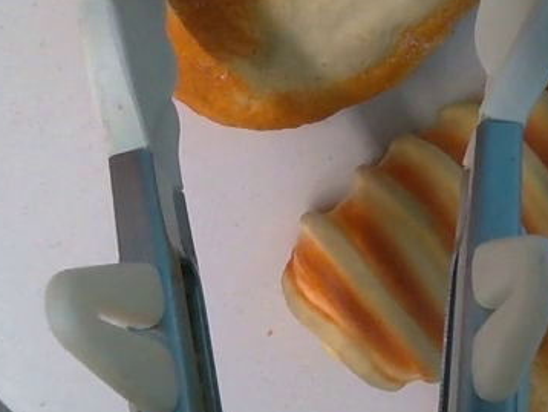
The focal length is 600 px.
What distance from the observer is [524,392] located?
0.071 m

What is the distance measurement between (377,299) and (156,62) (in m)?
0.090

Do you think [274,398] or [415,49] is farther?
[274,398]

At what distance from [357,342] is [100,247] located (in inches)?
3.13

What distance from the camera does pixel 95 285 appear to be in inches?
2.96

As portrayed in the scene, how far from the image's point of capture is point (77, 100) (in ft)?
0.562

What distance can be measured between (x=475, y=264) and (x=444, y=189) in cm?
9.2

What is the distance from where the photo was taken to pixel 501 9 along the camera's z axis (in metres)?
0.101

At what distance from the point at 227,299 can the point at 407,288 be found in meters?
0.059

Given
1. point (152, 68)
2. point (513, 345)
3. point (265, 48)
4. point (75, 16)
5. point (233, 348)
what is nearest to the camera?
point (513, 345)

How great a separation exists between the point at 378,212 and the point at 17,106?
0.333 ft

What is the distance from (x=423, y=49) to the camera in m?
0.149

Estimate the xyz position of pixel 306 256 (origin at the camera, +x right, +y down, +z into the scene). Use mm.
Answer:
(10, 15, 173)

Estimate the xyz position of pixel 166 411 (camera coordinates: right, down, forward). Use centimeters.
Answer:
(-1.4, 2.6, 7.5)

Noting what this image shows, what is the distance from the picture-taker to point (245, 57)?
14.1cm

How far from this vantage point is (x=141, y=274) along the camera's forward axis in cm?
8.0

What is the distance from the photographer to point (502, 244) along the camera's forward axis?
0.073 metres

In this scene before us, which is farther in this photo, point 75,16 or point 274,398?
point 274,398

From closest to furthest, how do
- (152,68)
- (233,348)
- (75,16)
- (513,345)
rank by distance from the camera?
(513,345) < (152,68) < (75,16) < (233,348)

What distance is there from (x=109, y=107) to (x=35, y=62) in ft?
0.288

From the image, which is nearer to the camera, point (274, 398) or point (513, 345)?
point (513, 345)

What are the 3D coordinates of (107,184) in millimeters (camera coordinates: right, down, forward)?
(-47, -6, 177)

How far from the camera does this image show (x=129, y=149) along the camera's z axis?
0.091m
